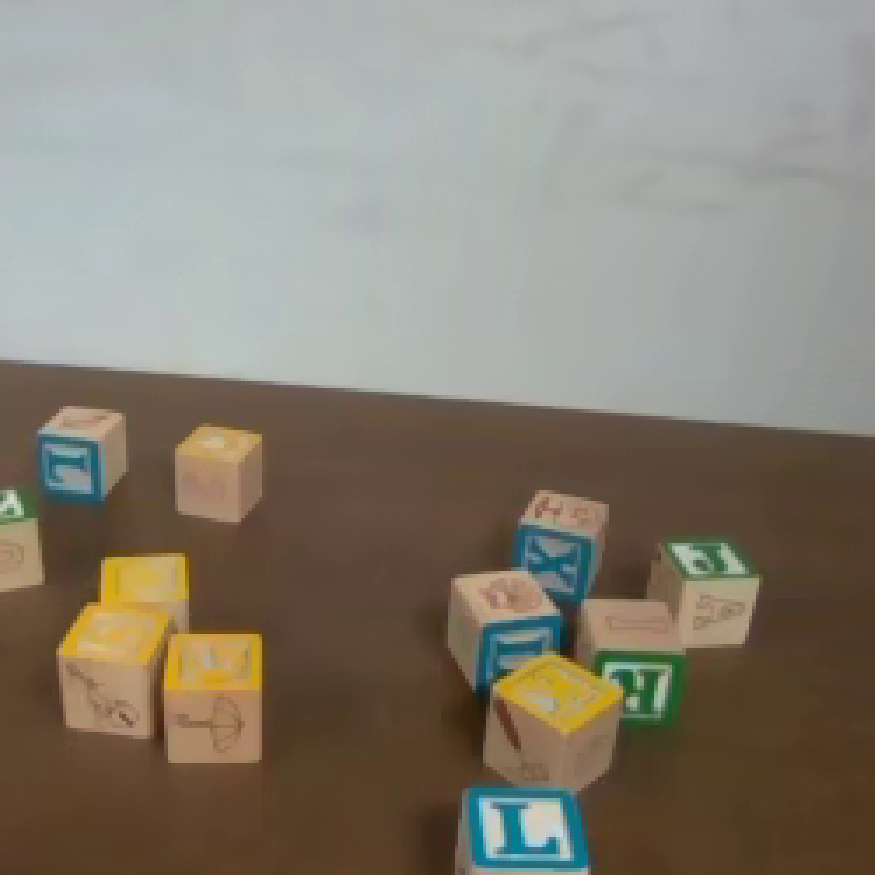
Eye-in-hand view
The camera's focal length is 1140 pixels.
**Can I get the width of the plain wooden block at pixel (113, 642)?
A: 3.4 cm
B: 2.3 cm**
A

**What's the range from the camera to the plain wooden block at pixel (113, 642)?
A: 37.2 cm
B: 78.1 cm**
A

